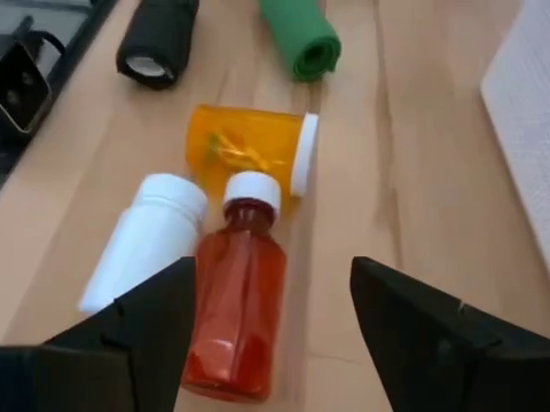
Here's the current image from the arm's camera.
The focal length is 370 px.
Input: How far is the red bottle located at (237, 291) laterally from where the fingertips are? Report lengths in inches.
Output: Maybe 0.4 inches to the left.
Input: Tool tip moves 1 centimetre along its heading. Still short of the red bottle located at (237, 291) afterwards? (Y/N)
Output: Y
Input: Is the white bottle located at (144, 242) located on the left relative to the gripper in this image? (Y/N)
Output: Y
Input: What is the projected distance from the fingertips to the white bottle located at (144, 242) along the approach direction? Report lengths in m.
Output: 0.048 metres forward.
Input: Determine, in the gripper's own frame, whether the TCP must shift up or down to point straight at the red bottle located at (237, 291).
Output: It's down in the gripper's frame.
